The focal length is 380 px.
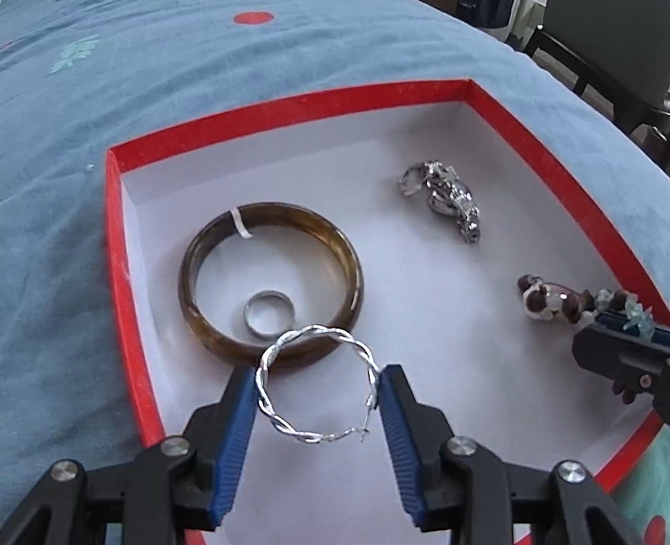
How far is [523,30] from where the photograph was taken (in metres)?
1.37

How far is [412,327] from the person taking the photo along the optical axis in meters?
0.15

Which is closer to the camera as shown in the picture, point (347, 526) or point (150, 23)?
point (347, 526)

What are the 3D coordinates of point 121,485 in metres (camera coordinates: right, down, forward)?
(-0.044, 0.044, 0.061)

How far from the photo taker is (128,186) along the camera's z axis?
0.522ft

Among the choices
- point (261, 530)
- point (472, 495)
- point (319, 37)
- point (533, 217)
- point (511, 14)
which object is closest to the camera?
point (472, 495)

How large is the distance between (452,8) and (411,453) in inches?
76.77

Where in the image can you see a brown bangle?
(199,260)

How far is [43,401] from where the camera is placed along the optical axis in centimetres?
10.8

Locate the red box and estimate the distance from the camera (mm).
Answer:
[324,104], 177 mm

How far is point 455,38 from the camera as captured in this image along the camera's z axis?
34.0cm

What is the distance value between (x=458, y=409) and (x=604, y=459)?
0.255 feet

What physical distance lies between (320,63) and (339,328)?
222 millimetres

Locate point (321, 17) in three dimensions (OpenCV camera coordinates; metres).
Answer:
(-0.012, -0.272, 0.342)

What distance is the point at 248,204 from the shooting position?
0.539 ft

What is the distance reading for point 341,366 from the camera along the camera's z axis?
0.14 meters

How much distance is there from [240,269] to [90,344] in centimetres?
7.0

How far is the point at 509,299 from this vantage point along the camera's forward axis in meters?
0.16

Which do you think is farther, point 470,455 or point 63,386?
point 63,386

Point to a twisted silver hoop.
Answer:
[316, 385]
